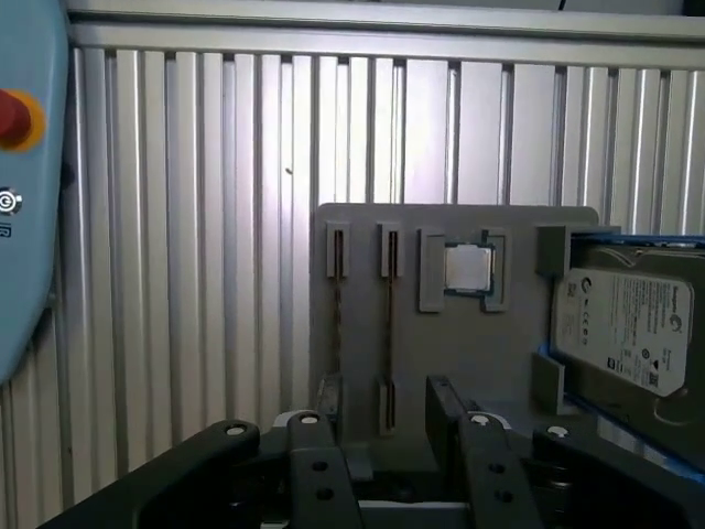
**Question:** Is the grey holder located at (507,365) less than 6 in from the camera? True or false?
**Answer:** False

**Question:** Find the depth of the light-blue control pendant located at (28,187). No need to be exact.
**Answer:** About 10 in

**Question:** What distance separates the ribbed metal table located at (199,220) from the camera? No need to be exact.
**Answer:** About 12 in

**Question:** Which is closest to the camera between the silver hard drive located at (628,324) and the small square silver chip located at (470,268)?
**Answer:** The silver hard drive

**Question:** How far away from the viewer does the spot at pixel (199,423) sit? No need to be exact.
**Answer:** About 12 in

